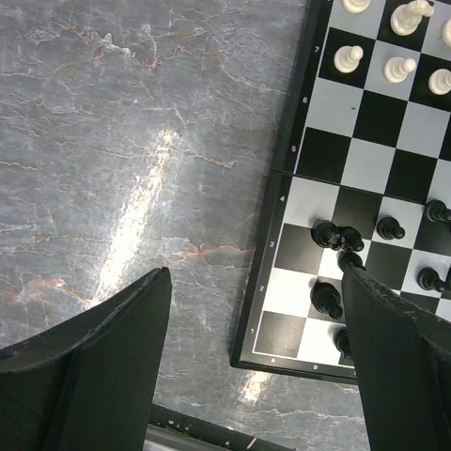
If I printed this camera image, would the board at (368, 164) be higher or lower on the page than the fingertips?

In the camera image, the board at (368, 164) appears higher than the fingertips.

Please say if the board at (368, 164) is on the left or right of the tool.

With respect to the fingers, the board at (368, 164) is located on the right.

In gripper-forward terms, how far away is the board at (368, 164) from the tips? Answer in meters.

The along-axis distance from the fingertips to the board at (368, 164) works out to 0.125 m.

